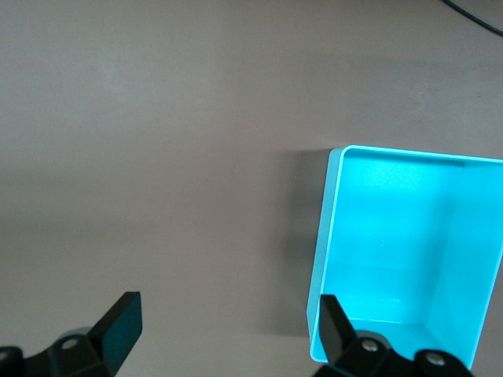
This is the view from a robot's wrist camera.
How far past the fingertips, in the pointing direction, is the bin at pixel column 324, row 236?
11.2 inches
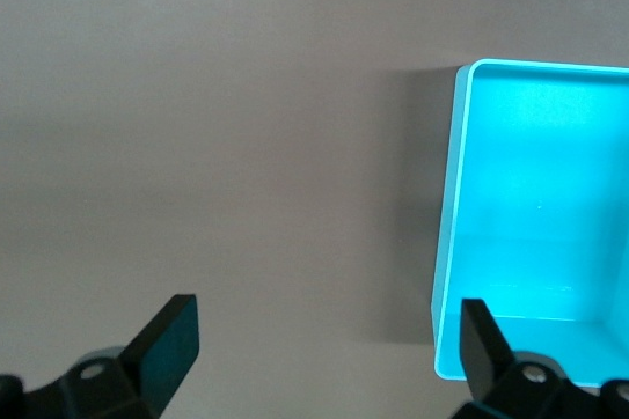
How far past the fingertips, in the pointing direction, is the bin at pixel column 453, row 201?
10.2 inches
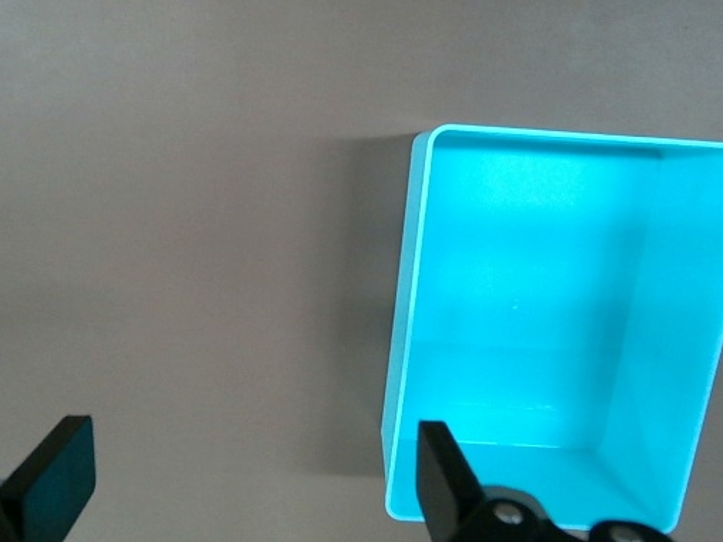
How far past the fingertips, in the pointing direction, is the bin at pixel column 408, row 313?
9.9 inches
